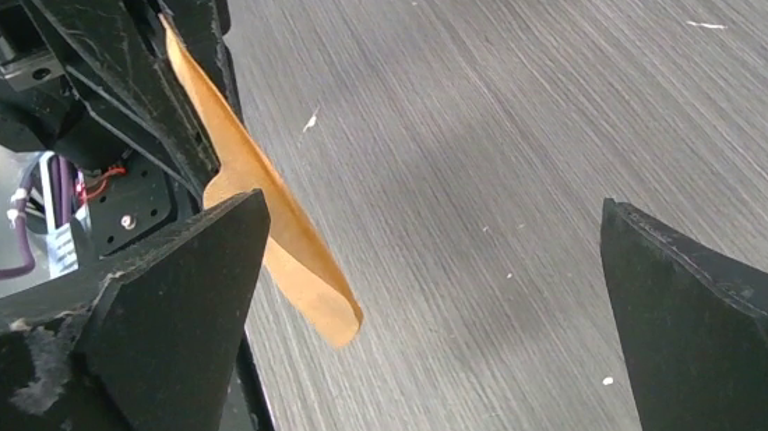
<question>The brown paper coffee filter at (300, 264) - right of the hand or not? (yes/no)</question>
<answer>No.</answer>
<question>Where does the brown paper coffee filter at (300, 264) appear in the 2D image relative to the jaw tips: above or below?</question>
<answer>Below.</answer>
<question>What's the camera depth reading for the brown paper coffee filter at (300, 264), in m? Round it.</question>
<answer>0.17 meters.</answer>
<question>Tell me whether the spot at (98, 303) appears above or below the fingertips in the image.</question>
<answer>Below.</answer>
